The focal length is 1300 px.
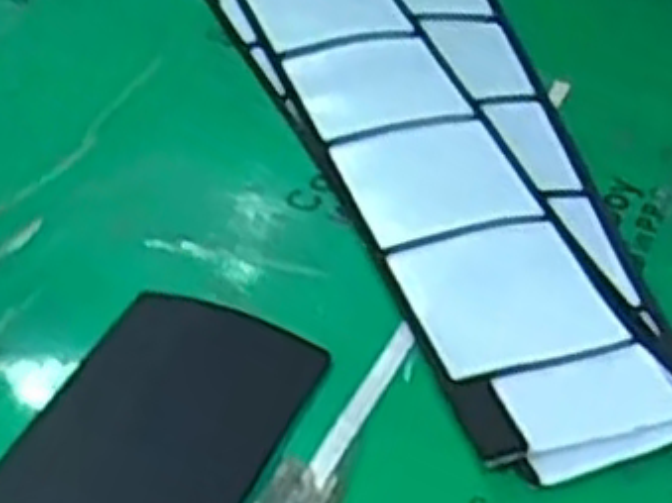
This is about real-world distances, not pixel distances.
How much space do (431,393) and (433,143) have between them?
191mm

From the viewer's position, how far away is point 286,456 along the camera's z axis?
1.787ft

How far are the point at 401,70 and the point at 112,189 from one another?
19.4 centimetres

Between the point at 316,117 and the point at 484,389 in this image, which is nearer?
the point at 484,389

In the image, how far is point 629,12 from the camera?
888mm

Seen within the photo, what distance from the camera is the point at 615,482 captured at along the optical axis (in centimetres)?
53.4

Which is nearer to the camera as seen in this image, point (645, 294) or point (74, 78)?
point (645, 294)

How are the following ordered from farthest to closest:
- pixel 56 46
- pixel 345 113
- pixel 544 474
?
pixel 56 46 > pixel 345 113 > pixel 544 474

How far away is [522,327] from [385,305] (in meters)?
0.07

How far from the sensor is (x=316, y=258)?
65.0 centimetres

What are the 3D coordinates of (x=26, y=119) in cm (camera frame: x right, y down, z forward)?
(-17.1, -7.3, 74.4)

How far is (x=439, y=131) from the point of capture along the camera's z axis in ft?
2.38

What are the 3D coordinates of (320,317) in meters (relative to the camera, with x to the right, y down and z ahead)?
(-0.007, 0.032, 0.617)

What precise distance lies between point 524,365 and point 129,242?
21.4 centimetres

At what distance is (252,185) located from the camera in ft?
2.30

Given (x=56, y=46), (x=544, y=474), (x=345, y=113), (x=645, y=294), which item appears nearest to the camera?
(x=544, y=474)

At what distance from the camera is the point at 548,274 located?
2.052ft

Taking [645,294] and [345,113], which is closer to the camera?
[645,294]

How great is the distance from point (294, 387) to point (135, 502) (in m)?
0.10

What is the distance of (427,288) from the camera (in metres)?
0.61

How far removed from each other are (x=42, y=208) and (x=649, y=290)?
0.31 meters

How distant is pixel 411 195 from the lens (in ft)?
2.23

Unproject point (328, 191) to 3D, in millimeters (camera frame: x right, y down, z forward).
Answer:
(-4, -31, 685)
